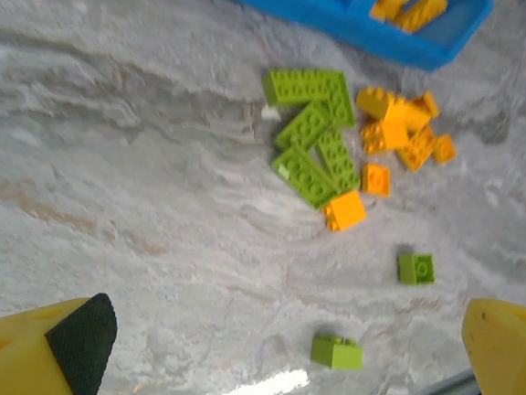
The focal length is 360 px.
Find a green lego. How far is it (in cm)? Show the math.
Pixel: (295, 165)
Endpoints: (294, 188), (318, 165)
Size in the image = sqrt((318 - 294)^2 + (188 - 165)^2) = 33 px
Physical size: about 3.1 cm
Depth = focal length * physical size / size in the image = 360 * 3.1 / 33 = 33.8 cm
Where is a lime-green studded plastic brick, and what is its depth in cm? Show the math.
Pixel: (335, 352)
Endpoints: (311, 348), (361, 356)
Size in the image = sqrt((361 - 311)^2 + (356 - 348)^2) = 51 px
Physical size: about 4.4 cm
Depth = focal length * physical size / size in the image = 360 * 4.4 / 51 = 31.1 cm
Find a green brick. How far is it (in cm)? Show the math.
Pixel: (300, 133)
Endpoints: (293, 119), (315, 141)
Size in the image = sqrt((315 - 293)^2 + (141 - 119)^2) = 31 px
Physical size: about 3.2 cm
Depth = focal length * physical size / size in the image = 360 * 3.2 / 31 = 37.2 cm
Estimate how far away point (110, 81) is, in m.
0.282
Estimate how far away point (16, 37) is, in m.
0.256
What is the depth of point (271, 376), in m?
0.298
